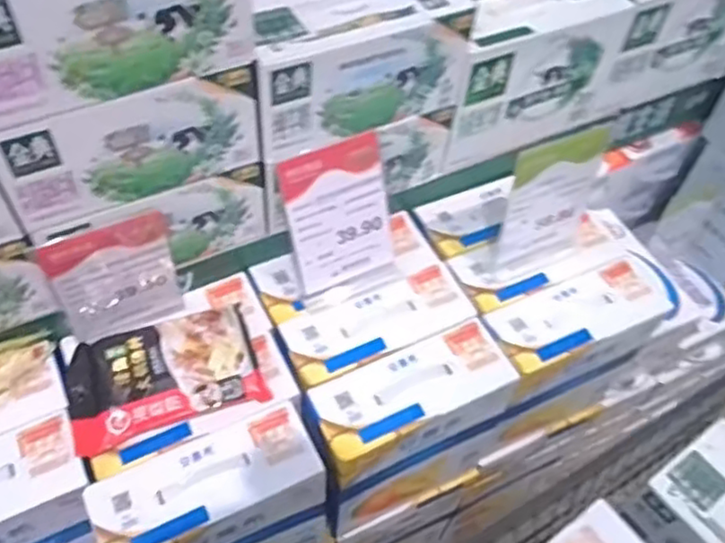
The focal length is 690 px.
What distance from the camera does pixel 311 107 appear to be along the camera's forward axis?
0.855m

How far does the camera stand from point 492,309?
1.034 meters

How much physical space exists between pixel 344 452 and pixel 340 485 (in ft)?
0.243

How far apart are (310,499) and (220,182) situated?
1.427 feet

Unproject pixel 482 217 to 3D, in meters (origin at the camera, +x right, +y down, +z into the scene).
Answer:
(0.196, -0.089, 1.143)

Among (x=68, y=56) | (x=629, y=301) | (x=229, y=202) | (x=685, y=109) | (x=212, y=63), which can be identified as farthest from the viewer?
(x=685, y=109)

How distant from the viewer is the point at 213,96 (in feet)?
2.551

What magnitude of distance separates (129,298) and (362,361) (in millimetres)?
329

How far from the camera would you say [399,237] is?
1.106 m

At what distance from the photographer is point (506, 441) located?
1232 mm

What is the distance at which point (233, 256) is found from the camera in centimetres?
108.3

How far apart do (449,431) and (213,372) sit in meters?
0.344

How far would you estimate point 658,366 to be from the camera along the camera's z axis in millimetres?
1482

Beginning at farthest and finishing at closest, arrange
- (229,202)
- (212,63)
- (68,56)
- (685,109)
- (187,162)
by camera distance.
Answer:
(685,109), (229,202), (187,162), (212,63), (68,56)

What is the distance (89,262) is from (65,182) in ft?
0.363

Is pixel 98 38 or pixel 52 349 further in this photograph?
pixel 52 349

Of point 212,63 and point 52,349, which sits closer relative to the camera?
point 212,63

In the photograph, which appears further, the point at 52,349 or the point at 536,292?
the point at 536,292

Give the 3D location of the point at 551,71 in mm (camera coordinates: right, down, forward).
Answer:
(287, -305, 1066)

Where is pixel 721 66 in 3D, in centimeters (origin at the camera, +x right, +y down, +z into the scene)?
(67.2, -38.4, 132.5)

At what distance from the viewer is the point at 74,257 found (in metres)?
0.809

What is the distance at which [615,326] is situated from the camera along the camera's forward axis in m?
1.042

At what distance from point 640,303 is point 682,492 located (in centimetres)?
29.1
